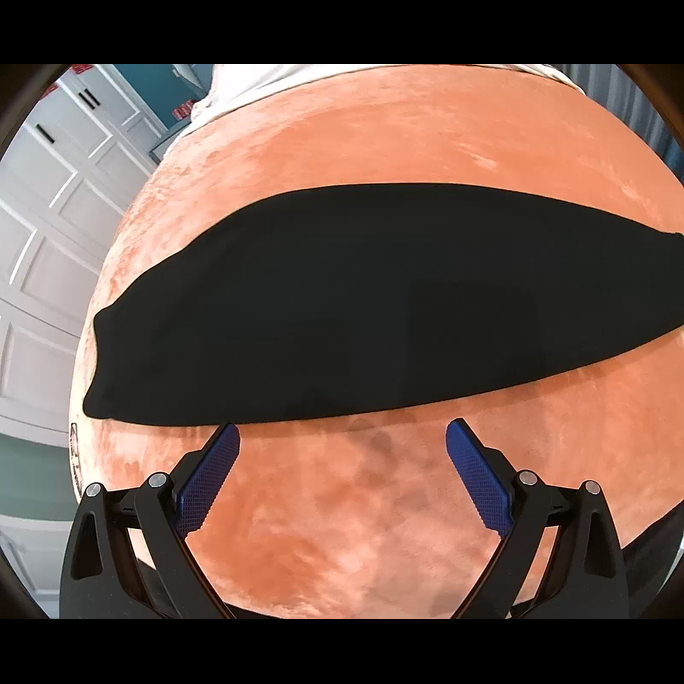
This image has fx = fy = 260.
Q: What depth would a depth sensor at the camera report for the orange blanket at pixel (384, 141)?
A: 10.9 in
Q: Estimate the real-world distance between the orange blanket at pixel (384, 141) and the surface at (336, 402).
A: 13.6 in
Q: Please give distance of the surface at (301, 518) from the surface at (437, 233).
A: 9.5 in
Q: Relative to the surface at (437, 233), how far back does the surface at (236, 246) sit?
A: 1.7 in
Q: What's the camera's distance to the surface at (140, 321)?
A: 9.8 in
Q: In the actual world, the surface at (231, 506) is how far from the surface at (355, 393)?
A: 5.7 in
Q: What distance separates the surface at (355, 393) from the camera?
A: 6.7 in
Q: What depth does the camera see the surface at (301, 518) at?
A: 6.5 in
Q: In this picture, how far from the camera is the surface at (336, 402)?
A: 6.8 in
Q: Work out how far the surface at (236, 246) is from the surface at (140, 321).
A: 6.2 in
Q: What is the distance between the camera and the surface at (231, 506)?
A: 7.0 in
